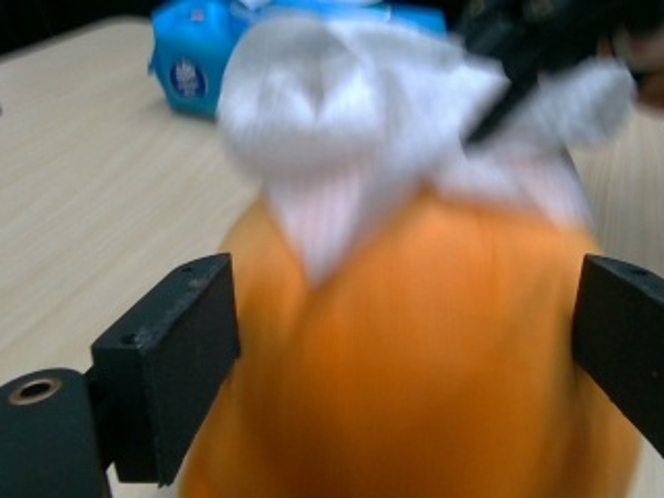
Order point (x=523, y=169) and point (x=3, y=378) by distance to the camera: which is closest? Answer in a sentence. Point (x=523, y=169) and point (x=3, y=378) differ in depth, and the closer of them is point (x=523, y=169).
Order point (x=438, y=447) and point (x=15, y=360) by distance to the camera: which is closest? Answer in a sentence. Point (x=438, y=447) and point (x=15, y=360) differ in depth, and the closer of them is point (x=438, y=447).
how far is point (x=3, y=378) from point (x=274, y=86) in real life
I need it in cm. Answer in a sentence. The distance of point (x=274, y=86) from point (x=3, y=378) is about 17 cm.
